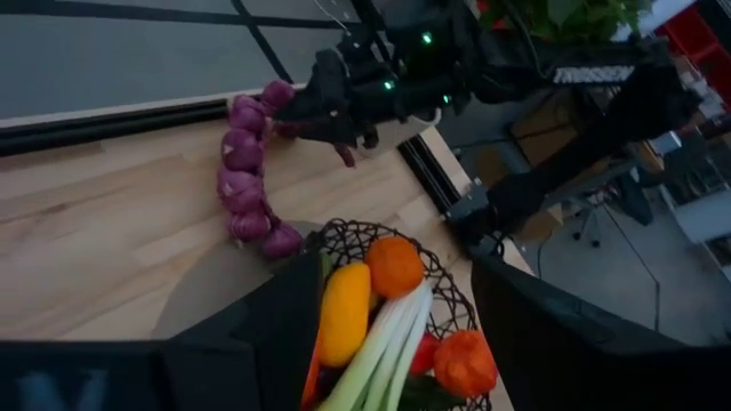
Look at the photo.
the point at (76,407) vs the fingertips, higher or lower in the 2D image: lower
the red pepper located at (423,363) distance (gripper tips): 0.382 m
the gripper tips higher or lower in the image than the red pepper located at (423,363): higher
